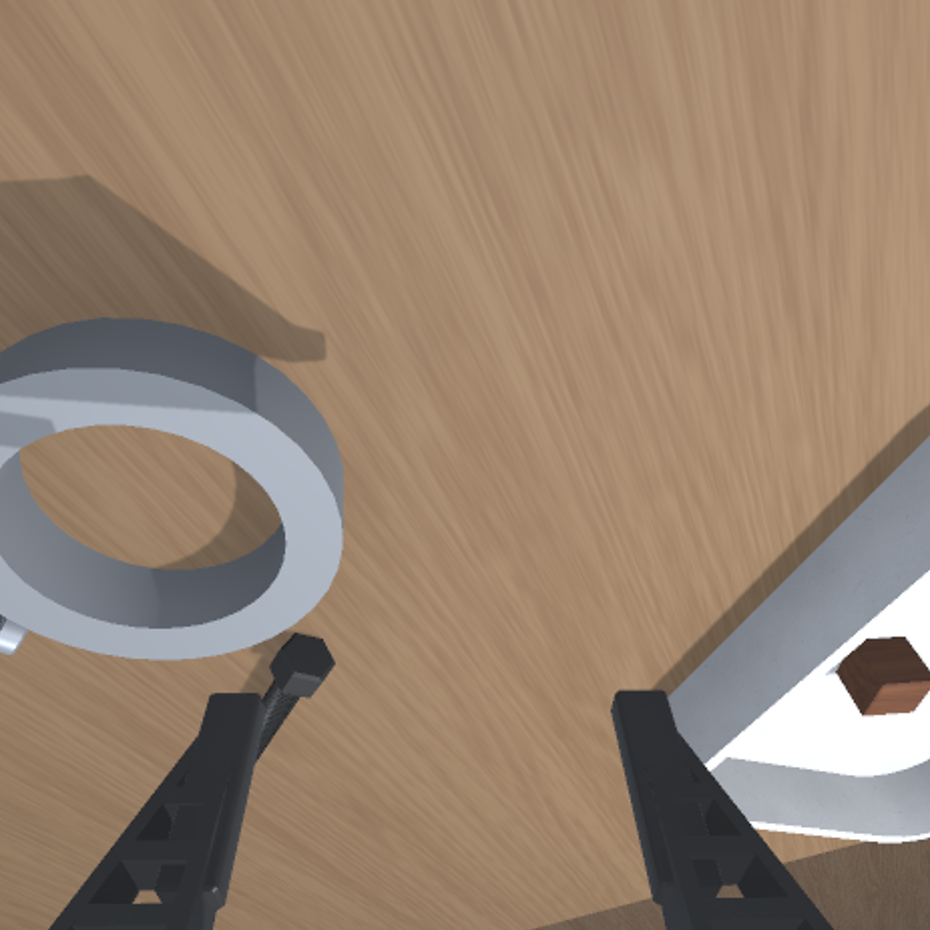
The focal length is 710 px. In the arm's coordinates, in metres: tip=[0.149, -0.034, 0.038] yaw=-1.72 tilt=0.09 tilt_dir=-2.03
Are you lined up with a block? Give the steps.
Block: pixel (886, 675)
Where the gripper would land: (409, 405)
Error right in the image ≈ 0.181 m
Error up in the image ≈ -0.125 m
Image right, in the arm's axes = (cos(yaw), sin(yaw)) = (cos(-1.72), sin(-1.72)) = (-0.149, -0.989)
Image up, in the arm's axes = (-sin(yaw), cos(yaw)) = (0.989, -0.149)
Move = error right × image right + error up × image up = 0.181 × (-0.149, -0.989) + (-0.125) × (0.989, -0.149) = (-0.151, -0.160) m
New position = tip + move = (0.149, -0.034) + (-0.151, -0.160) = (-0.002, -0.194) m
Distance to move = √((-0.151)² + (-0.160)²) = 0.220 m
Lined up (within 0.02 m)? 0.220 ≥ 0.02, so no
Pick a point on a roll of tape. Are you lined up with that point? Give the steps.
Roll of tape: pixel (145, 392)
Where the gripper would land: (409, 405)
Error right in the image ≈ -0.060 m
Error up in the image ≈ 0.024 m
Image right, in the arm's axes = (cos(yaw), sin(yaw)) = (cos(-1.72), sin(-1.72)) = (-0.149, -0.989)
Image up, in the arm's axes = (-sin(yaw), cos(yaw)) = (0.989, -0.149)
Move = error right × image right + error up × image up = -0.060 × (-0.149, -0.989) + 0.024 × (0.989, -0.149) = (0.033, 0.056) m
New position = tip + move = (0.149, -0.034) + (0.033, 0.056) = (0.182, 0.022) m
Distance to move = √(0.033² + 0.056²) = 0.065 m
Lined up (within 0.02 m)? 0.065 ≥ 0.02, so no
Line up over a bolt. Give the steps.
Bolt: pixel (294, 679)
Where the gripper would land: (409, 405)
Error right in the image ≈ -0.044 m
Error up in the image ≈ -0.099 m
Image right, in the arm's axes = (cos(yaw), sin(yaw)) = (cos(-1.72), sin(-1.72)) = (-0.149, -0.989)
Image up, in the arm's axes = (-sin(yaw), cos(yaw)) = (0.989, -0.149)
Move = error right × image right + error up × image up = -0.044 × (-0.149, -0.989) + (-0.099) × (0.989, -0.149) = (-0.091, 0.058) m
New position = tip + move = (0.149, -0.034) + (-0.091, 0.058) = (0.058, 0.024) m
Distance to move = √((-0.091)² + 0.058²) = 0.108 m
Lined up before the move (within 0.02 m)? 0.108 ≥ 0.02, so no
